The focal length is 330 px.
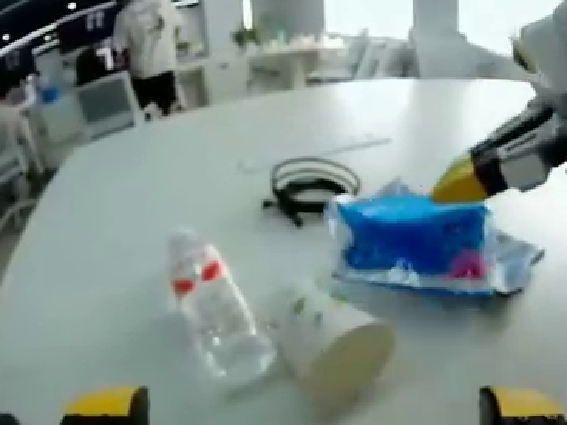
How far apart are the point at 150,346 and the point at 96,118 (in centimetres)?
210.8

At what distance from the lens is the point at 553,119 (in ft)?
0.534

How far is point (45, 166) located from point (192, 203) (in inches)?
142.94

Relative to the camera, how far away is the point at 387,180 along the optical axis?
466mm

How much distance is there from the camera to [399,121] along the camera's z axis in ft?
2.340

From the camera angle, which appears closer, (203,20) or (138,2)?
(138,2)

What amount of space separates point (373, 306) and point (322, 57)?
3.337m

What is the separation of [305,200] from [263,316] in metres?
0.198

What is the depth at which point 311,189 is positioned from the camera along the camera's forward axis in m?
0.458

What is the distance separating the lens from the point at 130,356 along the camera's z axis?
0.803 ft

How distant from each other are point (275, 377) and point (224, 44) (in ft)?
19.215

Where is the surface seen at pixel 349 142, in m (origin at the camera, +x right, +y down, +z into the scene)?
(0.123, -0.133, 0.602)

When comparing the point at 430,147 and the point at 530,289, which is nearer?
the point at 530,289

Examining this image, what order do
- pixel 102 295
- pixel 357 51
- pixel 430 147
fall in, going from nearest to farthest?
pixel 102 295
pixel 430 147
pixel 357 51

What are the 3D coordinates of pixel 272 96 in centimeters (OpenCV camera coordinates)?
(-4.0, -38.1, 103.0)

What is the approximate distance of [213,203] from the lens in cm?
45.5

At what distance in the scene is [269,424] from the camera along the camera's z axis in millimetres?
187

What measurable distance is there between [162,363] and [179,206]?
26.2cm

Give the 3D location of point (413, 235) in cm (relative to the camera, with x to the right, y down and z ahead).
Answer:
(9.9, 1.6, 23.7)

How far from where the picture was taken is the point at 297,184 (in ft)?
1.490

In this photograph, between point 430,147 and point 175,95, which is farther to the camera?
point 175,95

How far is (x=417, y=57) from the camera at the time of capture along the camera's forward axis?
1.313 metres

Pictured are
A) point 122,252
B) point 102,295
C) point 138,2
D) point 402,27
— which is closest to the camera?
point 102,295
